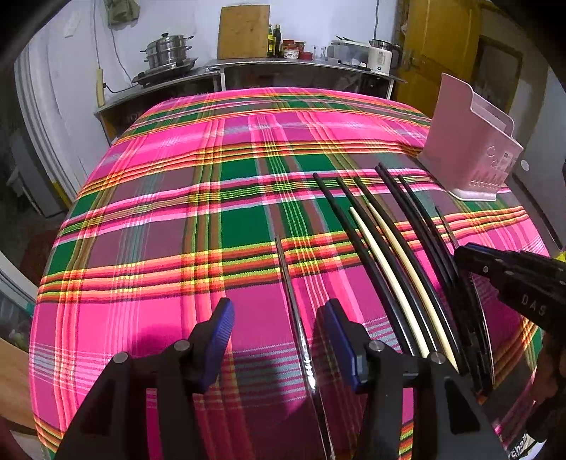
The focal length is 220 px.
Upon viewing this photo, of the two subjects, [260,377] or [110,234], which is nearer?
[260,377]

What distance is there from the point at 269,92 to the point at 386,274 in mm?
461

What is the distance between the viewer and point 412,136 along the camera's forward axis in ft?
0.963

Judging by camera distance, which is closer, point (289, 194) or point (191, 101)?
point (289, 194)

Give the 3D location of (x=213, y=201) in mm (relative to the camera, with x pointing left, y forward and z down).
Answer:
(57, 175, -39)

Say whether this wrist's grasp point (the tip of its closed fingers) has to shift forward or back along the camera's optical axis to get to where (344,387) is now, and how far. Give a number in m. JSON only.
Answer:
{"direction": "back", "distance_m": 0.033}

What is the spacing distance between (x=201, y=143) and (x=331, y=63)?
4.022ft

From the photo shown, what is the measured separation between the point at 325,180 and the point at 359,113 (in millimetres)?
250

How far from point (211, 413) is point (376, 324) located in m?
0.108

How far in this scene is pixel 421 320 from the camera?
0.383 ft

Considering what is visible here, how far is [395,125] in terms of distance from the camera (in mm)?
316

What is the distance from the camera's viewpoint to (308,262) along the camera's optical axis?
0.144m

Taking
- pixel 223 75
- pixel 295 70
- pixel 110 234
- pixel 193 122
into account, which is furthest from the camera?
pixel 295 70

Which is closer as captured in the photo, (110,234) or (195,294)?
(195,294)

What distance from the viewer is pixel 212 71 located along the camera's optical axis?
0.776m

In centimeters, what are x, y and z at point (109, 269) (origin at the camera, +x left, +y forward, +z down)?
(13.4, 13.1, 1.7)

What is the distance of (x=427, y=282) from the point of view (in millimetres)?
132

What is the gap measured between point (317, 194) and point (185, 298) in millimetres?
133

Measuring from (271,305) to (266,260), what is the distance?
32mm

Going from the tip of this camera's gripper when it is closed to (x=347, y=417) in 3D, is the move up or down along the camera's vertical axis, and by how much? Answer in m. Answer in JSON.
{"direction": "down", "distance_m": 0.056}

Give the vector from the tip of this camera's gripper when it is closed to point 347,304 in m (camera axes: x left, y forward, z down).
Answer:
(-0.041, -0.004, 0.000)

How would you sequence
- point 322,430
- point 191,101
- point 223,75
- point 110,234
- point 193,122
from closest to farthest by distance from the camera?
point 322,430 < point 110,234 < point 193,122 < point 191,101 < point 223,75

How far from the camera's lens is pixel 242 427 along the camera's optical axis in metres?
0.083

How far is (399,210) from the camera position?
0.580ft

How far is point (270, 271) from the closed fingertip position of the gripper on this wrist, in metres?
0.022

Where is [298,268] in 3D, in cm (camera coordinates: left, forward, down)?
(-1.2, 14.0, 1.3)

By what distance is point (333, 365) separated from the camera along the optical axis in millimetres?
105
